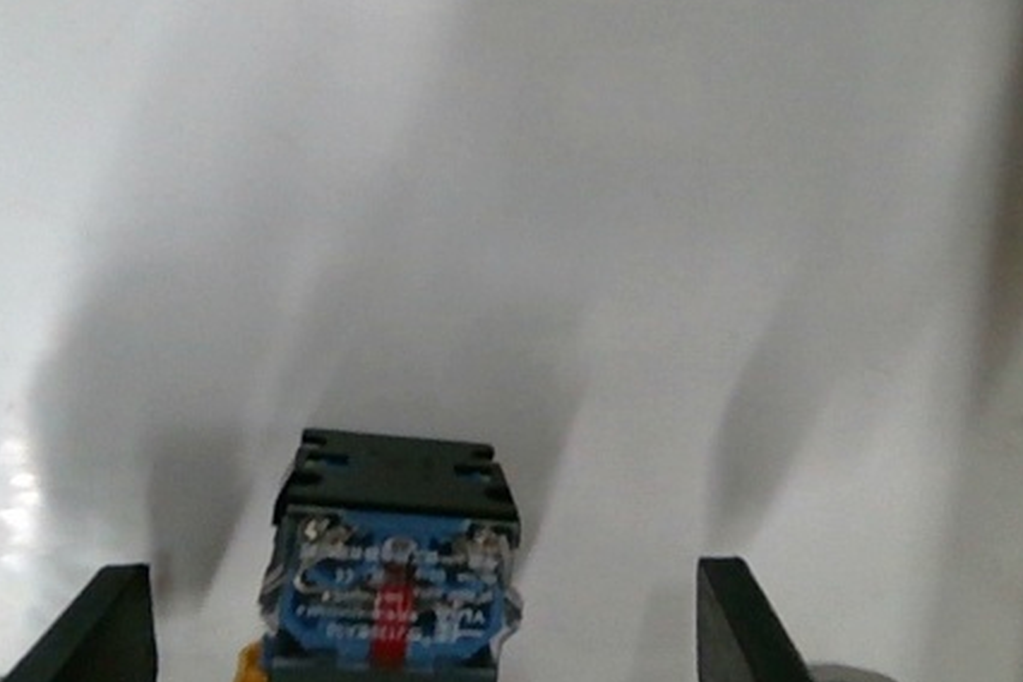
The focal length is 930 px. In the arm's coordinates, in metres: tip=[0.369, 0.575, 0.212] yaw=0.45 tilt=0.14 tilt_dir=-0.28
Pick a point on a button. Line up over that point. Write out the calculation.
Button: pixel (390, 599)
Going straight down, the gripper lands at: (424, 577)
Gap right in the image ≈ -0.006 m
Gap up in the image ≈ 0.012 m, ignoring height (the point only appears below the landing spot because of the viewpoint)
Image right, in the arm's axes = (cos(yaw), sin(yaw)) = (cos(0.45), sin(0.45)) = (0.900, 0.435)
Image up, in the arm's axes = (-sin(yaw), cos(yaw)) = (-0.435, 0.900)
Move = gap right × image right + gap up × image up = -0.006 × (0.900, 0.435) + 0.012 × (-0.435, 0.900) = (-0.011, 0.008) m
New position = tip + move = (0.369, 0.575) + (-0.011, 0.008) = (0.358, 0.583) m
Length of the move = √((-0.011)² + 0.008²) = 0.014 m
Lined up already (within 0.02 m)? 0.014 < 0.02, so yes
